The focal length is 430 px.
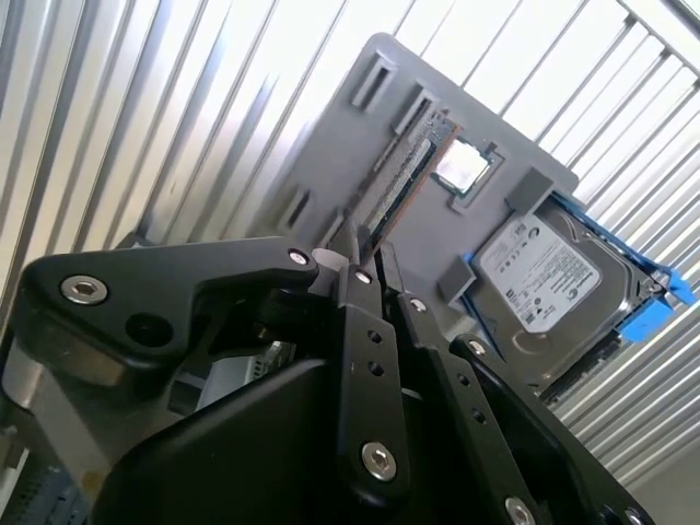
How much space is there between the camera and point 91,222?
1.141 feet

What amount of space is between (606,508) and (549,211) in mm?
270

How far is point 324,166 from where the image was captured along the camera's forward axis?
0.331m

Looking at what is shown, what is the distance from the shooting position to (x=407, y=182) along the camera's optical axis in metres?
0.139

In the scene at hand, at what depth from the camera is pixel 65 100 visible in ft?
0.991

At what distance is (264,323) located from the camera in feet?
0.342

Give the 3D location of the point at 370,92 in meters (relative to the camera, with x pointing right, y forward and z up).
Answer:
(0.015, 0.301, 0.118)

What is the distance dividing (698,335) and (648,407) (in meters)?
0.110

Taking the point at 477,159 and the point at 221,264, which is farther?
the point at 477,159

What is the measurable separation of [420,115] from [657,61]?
18.7cm

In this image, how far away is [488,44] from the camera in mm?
303

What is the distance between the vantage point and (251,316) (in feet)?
0.337

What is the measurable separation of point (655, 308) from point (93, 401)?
10.12 inches

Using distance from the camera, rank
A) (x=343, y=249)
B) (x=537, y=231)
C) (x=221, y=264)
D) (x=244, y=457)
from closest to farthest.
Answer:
(x=244, y=457)
(x=221, y=264)
(x=343, y=249)
(x=537, y=231)

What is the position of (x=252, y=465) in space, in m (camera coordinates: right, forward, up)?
(-0.014, 0.061, -0.029)

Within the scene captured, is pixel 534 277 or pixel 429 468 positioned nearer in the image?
pixel 429 468

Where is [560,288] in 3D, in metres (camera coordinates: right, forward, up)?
(0.135, 0.276, -0.017)

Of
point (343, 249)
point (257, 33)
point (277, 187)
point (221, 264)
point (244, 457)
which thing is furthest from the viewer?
point (277, 187)

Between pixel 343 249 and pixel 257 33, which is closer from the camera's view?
pixel 343 249

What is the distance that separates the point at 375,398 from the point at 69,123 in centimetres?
33.7

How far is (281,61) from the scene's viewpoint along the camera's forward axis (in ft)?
0.982

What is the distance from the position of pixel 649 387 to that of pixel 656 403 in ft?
0.105

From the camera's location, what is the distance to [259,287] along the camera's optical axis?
96 mm
